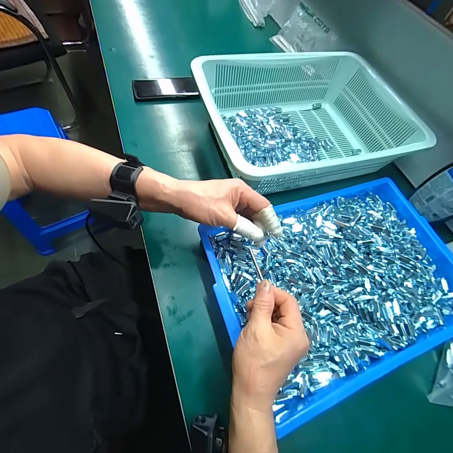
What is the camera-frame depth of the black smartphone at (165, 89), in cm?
58.3
